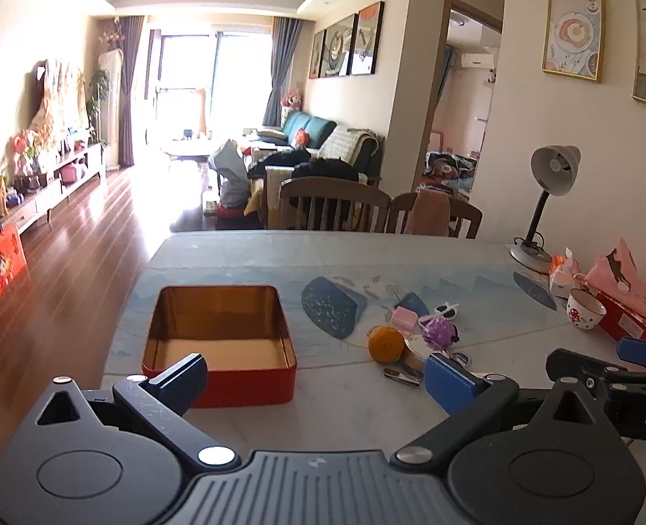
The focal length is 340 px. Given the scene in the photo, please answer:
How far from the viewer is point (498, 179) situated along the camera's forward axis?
4.354 feet

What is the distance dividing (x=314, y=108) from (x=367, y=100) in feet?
5.363

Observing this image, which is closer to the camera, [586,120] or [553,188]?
[553,188]

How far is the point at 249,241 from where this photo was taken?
78.8cm

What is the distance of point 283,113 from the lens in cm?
465.7

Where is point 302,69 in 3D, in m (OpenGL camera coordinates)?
(-0.283, 2.825, -4.356)

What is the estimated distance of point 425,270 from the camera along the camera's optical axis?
2.574 ft

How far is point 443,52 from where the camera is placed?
2.052 m

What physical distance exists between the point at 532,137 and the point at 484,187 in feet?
1.198

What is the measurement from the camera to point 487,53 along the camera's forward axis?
145.96 inches

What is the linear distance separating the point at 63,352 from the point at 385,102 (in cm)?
259.7

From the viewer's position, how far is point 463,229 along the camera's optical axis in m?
1.433

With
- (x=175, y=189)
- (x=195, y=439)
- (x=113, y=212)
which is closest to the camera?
(x=195, y=439)

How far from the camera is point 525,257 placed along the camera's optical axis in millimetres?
929

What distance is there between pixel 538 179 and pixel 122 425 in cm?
99.2

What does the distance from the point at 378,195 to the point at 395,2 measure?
1.876 meters

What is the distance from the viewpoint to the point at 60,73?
90.70 inches

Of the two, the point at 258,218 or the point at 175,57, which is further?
the point at 175,57

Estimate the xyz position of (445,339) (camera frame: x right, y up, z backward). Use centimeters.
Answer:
(19.5, -12.0, -50.3)

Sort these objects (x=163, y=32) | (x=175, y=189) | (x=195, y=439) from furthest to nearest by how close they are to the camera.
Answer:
(x=163, y=32) > (x=175, y=189) > (x=195, y=439)

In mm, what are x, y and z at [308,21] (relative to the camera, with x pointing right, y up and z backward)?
(-187, 3460, -3952)

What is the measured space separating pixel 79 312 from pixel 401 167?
2370mm
